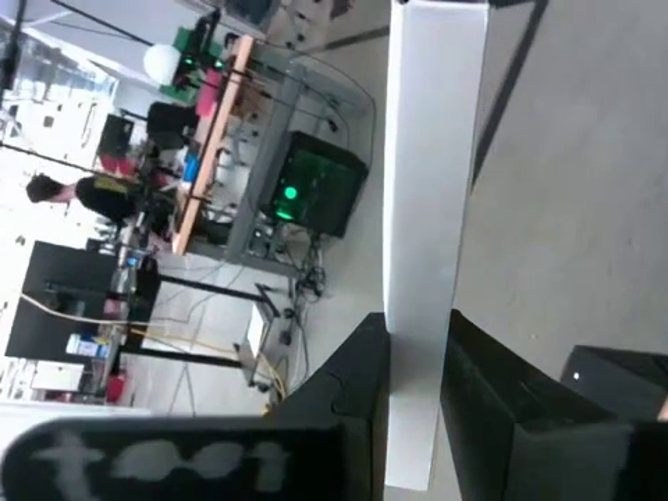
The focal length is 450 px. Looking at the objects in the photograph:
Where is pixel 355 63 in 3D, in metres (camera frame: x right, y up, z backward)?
(0.155, 1.291, -3.112)

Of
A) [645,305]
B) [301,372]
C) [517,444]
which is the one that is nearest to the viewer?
[517,444]

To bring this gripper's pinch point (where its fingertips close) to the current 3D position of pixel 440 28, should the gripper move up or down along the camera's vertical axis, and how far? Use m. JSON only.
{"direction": "up", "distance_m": 0.056}

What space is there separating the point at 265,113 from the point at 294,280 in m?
1.128

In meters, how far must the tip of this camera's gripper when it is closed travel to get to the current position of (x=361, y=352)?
0.031

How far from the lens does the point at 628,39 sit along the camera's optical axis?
1.331m

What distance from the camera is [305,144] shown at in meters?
2.560

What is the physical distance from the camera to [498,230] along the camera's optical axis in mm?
1624

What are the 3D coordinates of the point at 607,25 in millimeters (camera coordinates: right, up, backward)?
(907, 747, -1410)

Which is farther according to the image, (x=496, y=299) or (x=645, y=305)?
(x=496, y=299)

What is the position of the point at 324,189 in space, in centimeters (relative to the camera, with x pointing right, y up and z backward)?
(-4.6, 35.0, -263.4)

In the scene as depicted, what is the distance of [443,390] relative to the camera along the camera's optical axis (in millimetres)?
95

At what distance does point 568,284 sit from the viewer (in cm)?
131.7

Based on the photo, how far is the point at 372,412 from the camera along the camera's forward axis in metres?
0.061

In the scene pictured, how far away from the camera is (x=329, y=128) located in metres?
2.803

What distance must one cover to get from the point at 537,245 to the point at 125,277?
218.4 centimetres

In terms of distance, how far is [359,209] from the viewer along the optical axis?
2.654 meters

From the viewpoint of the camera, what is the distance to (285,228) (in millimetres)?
2988

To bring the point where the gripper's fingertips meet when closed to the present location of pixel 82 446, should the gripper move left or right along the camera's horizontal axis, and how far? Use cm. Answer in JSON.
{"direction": "left", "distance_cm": 4.0}

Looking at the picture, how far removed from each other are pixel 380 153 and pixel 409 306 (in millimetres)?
2537

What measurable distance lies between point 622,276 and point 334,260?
180.0cm

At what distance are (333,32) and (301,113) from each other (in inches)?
51.61

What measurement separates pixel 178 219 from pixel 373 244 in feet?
3.593

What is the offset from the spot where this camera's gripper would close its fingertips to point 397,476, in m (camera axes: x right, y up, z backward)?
(-0.004, -0.036, -0.003)

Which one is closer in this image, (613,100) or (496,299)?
(613,100)

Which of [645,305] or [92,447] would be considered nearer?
[92,447]

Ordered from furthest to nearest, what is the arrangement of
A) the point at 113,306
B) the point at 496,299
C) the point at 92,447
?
1. the point at 113,306
2. the point at 496,299
3. the point at 92,447
